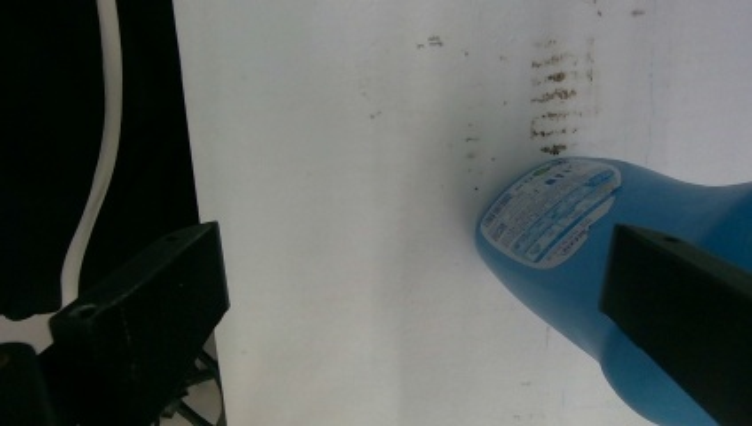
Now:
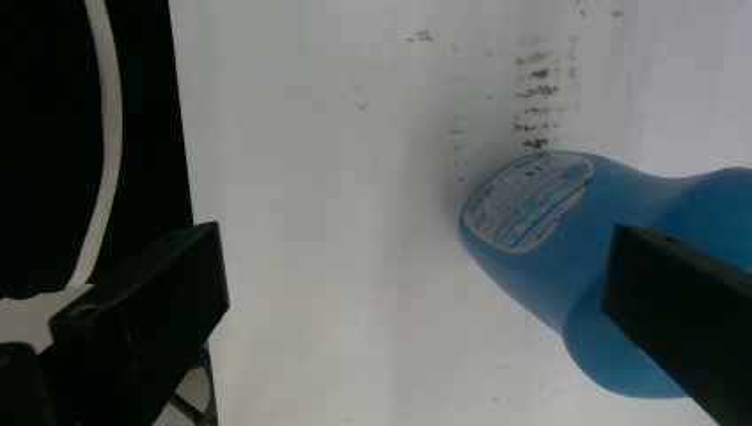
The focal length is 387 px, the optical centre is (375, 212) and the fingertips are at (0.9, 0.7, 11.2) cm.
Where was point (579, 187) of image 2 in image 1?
[607, 197]
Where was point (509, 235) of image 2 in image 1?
[532, 248]
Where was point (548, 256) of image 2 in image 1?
[578, 273]
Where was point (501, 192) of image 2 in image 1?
[519, 201]
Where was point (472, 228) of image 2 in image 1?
[490, 239]
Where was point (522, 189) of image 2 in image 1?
[542, 198]
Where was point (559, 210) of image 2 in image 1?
[586, 222]
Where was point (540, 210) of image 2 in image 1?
[564, 221]
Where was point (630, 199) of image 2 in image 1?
[668, 211]
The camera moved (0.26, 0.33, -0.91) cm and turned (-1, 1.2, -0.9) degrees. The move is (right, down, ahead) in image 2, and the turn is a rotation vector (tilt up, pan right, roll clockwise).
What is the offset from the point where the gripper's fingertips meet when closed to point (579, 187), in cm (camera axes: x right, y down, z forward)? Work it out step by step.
Match in image 1: (607, 197)
Lens distortion: small
With the camera's turn undone = (607, 197) rotated by (1, -1.2, 0.9) degrees = (597, 194)
Disparity in x = 597 - 579 = 18 px
Pixels from centre = 597 - 375 = 222 px
Depth = (focal length · move right - pixels from centre · move ahead) / disparity = (387 · 0.26 - 222 · (-0.91)) / 18 = (100.62 - (-202.02)) / 18 = 302.64 / 18 = 16.8 cm
Right of the camera = (x - centre x) · depth / focal length = (579 - 375) · 16.8 / 387 = 8.9 cm
Down from the camera = (y - centre y) · depth / focal length = (187 - 212) · 16.8 / 387 = -1.1 cm
Offset = (right, down, depth) - fingertips = (8.9, -1.1, 16.8) - (0.9, 0.7, 11.2) = (8.0, -1.8, 5.6) cm
If I closed now, would that point be between the fingertips? no
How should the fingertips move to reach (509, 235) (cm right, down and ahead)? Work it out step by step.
Match in image 1: (532, 248)
Lens distortion: small
With the camera's turn undone = (532, 248) rotated by (1, -1.2, 0.9) degrees = (522, 243)
Disparity in x = 522 - 509 = 13 px
Pixels from centre = 522 - 375 = 147 px
Depth = (focal length · move right - pixels from centre · move ahead) / disparity = (387 · 0.26 - 147 · (-0.91)) / 13 = (100.62 - (-133.77)) / 13 = 234.39 / 13 = 18.0 cm
Right of the camera = (x - centre x) · depth / focal length = (509 - 375) · 18.0 / 387 = 6.2 cm
Down from the camera = (y - centre y) · depth / focal length = (235 - 212) · 18.0 / 387 = 1.1 cm
Offset = (right, down, depth) - fingertips = (6.2, 1.1, 18.0) - (0.9, 0.7, 11.2) = (5.3, 0.4, 6.8) cm
If I closed now, would that point be between the fingertips? no
